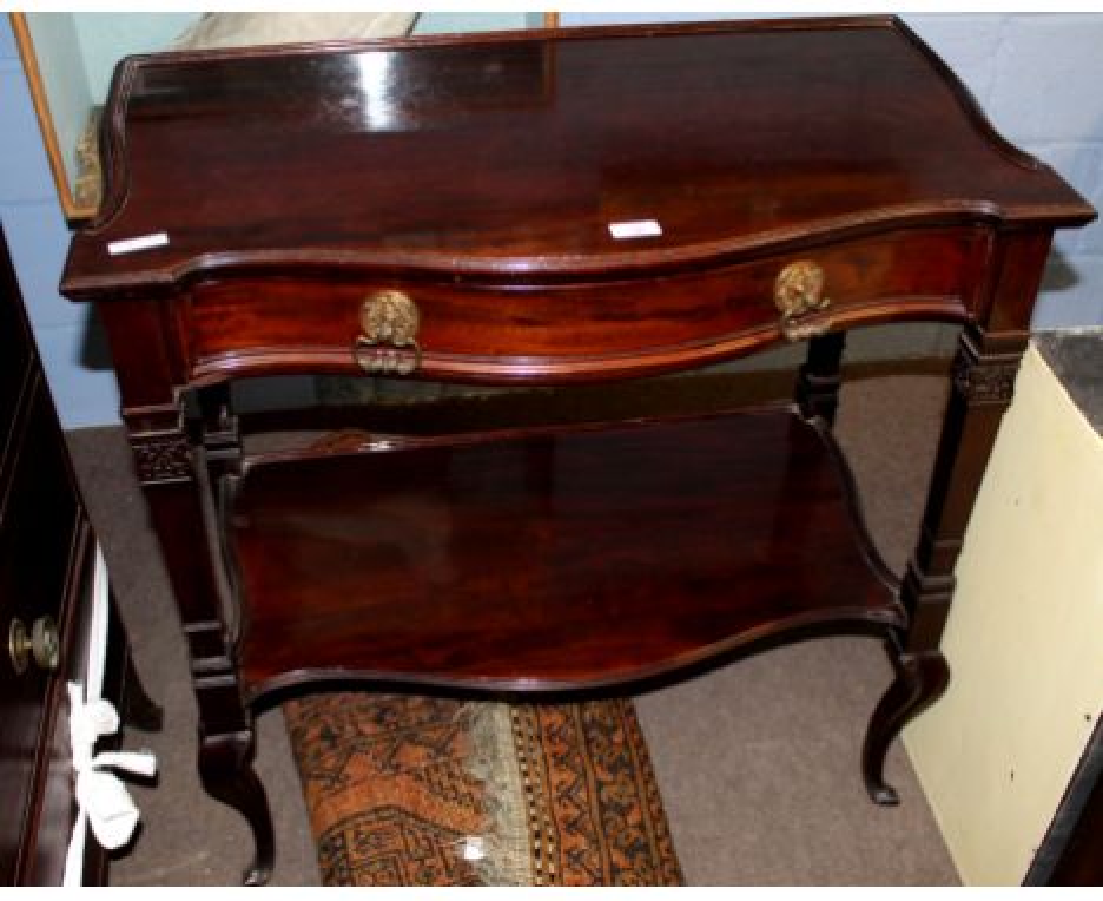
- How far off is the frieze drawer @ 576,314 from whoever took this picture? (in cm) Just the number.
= 168.3
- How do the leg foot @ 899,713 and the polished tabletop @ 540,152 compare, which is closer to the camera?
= polished tabletop
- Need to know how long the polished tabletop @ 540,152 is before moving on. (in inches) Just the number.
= 33.7
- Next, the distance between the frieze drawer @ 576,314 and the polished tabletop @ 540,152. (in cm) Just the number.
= 19.0
